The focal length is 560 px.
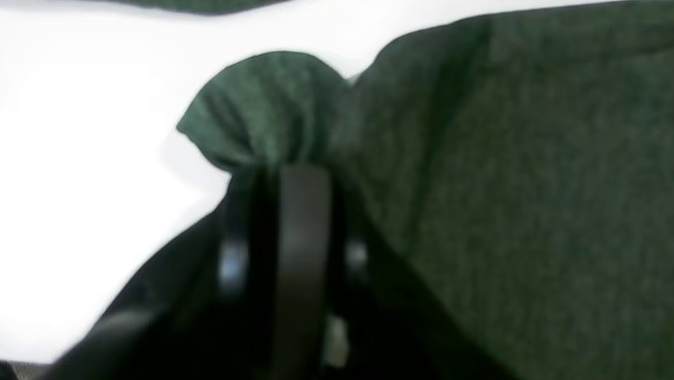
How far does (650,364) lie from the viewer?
0.480 ft

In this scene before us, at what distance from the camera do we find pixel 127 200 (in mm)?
129

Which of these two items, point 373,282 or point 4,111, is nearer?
point 373,282

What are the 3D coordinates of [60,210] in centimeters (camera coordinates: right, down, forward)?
(-6.5, 0.5, 12.7)

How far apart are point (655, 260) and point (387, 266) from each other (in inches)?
3.65

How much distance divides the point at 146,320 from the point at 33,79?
3.14 inches

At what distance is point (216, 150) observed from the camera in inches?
4.87

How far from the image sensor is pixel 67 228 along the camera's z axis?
0.127 m

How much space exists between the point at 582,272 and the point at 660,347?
0.031 m

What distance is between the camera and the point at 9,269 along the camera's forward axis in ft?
0.408

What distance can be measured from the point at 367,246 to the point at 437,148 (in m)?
0.047

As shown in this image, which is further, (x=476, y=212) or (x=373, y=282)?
(x=476, y=212)

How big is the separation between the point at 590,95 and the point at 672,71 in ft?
0.072

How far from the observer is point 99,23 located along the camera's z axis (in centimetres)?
12.9

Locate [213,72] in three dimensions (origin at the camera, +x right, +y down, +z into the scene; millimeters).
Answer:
(-29, -27, 133)

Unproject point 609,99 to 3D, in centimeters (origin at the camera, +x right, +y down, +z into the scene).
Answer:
(6.7, -2.2, 14.8)

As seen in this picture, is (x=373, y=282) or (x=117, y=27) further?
(x=117, y=27)

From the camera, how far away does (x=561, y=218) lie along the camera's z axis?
141 millimetres

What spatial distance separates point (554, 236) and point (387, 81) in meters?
0.055

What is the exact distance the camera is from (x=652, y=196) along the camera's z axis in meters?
0.148

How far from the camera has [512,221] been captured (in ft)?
0.449
